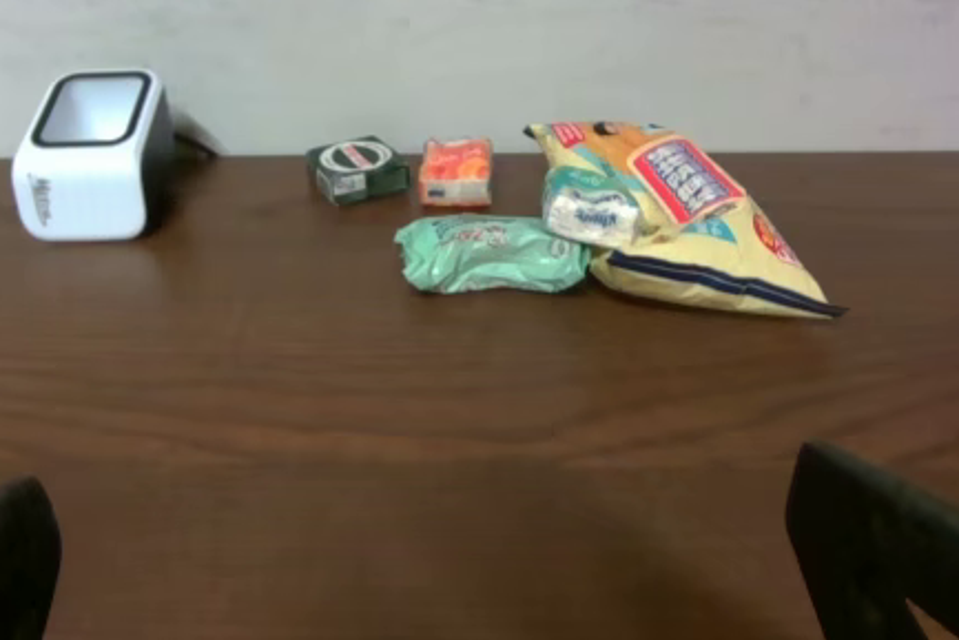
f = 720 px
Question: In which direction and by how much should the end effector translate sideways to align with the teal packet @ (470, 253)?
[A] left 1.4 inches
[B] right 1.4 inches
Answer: [B] right 1.4 inches

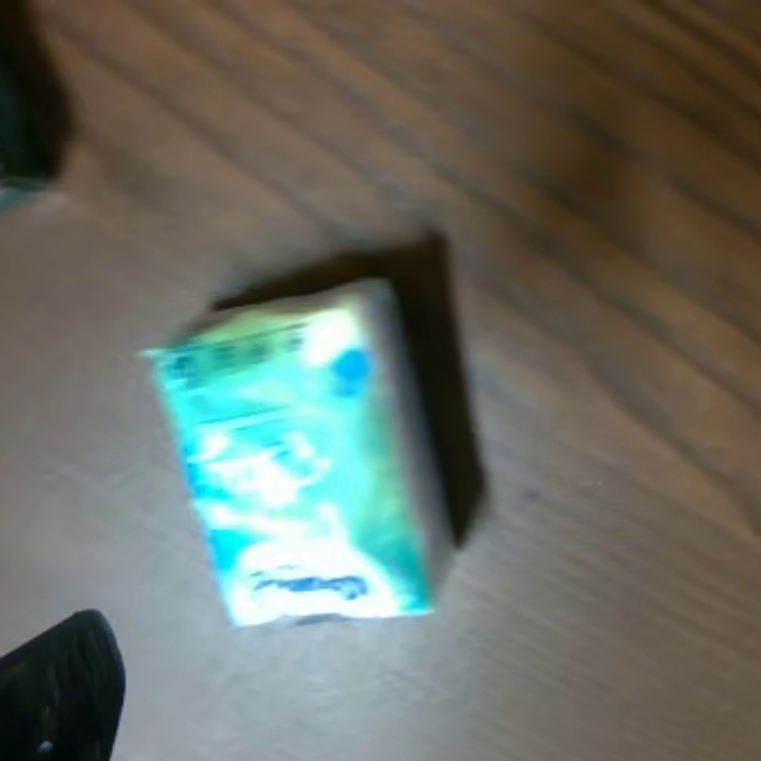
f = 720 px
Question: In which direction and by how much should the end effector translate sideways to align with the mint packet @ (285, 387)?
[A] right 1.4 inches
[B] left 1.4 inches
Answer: [B] left 1.4 inches

